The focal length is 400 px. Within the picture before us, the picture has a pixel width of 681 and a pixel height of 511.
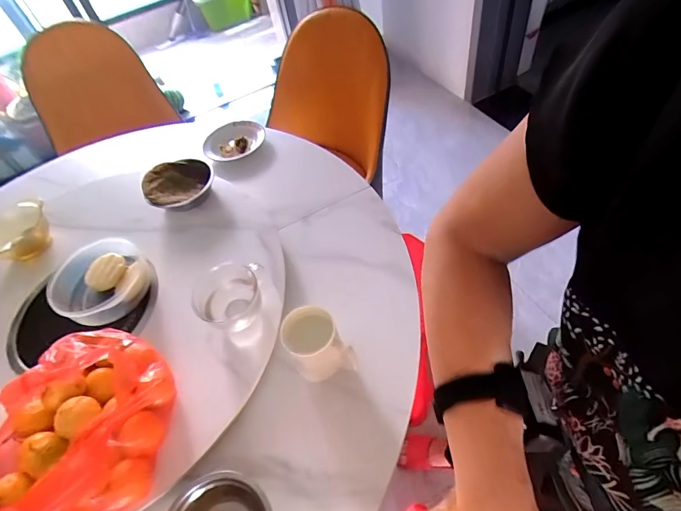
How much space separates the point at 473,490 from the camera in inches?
11.30

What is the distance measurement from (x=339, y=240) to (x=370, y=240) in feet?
0.208

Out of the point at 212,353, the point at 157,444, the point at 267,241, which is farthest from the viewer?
the point at 267,241

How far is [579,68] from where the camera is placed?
9.22 inches

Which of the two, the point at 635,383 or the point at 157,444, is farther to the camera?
the point at 157,444

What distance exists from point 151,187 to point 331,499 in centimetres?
68.4

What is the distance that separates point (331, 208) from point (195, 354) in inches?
15.59

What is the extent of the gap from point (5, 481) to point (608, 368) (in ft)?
2.288

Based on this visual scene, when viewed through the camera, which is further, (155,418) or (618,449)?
(155,418)

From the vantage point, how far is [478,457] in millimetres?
293

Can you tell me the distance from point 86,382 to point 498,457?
21.59 inches

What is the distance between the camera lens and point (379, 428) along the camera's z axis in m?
0.586

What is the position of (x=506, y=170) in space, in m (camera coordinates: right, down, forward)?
(0.130, -0.066, 0.313)

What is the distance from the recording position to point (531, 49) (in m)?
2.238

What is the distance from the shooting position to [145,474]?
52.6 cm

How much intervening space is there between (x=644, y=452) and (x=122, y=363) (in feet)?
1.985

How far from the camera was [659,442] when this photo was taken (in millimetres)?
242

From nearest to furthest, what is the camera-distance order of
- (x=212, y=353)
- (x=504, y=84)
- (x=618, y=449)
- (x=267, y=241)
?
1. (x=618, y=449)
2. (x=212, y=353)
3. (x=267, y=241)
4. (x=504, y=84)

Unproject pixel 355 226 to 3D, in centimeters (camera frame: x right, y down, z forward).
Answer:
(3.1, -6.0, 82.5)

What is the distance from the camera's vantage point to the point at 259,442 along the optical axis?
1.927ft

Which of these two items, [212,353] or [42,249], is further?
[42,249]

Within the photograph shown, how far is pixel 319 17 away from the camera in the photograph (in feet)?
3.850

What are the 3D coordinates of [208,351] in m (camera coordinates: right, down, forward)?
(-0.211, 0.153, 0.637)
